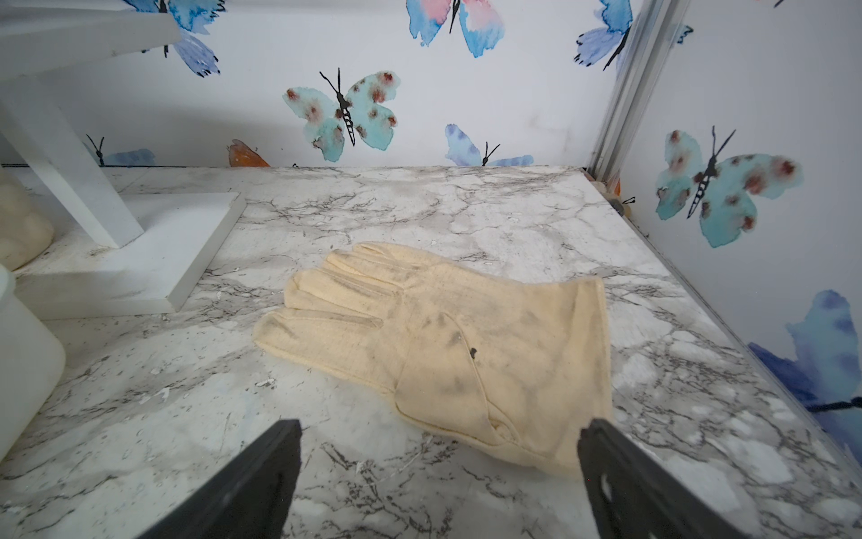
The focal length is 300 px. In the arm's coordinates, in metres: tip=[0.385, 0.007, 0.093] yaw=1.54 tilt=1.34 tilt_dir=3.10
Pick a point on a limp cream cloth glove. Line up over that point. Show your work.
Limp cream cloth glove: pixel (443, 344)
Where the gripper would land: (427, 520)
Error right in the image ~ 0.009 m
Error up in the image ~ 0.088 m
Image right, in the arm's axes = (cos(yaw), sin(yaw)) = (cos(1.54), sin(1.54)) = (0.031, 1.000)
Image up, in the arm's axes = (-sin(yaw), cos(yaw)) = (-1.000, 0.031)
Move = error right * image right + error up * image up = 0.009 * (0.031, 1.000) + 0.088 * (-1.000, 0.031) = (-0.088, 0.012) m
Goal = tip + move = (0.385, 0.007) + (-0.088, 0.012) = (0.297, 0.019) m
Length of the move = sqrt((-0.088)**2 + 0.012**2) = 0.089 m
Already lined up (within 0.02 m)? 0.089 >= 0.02, so no
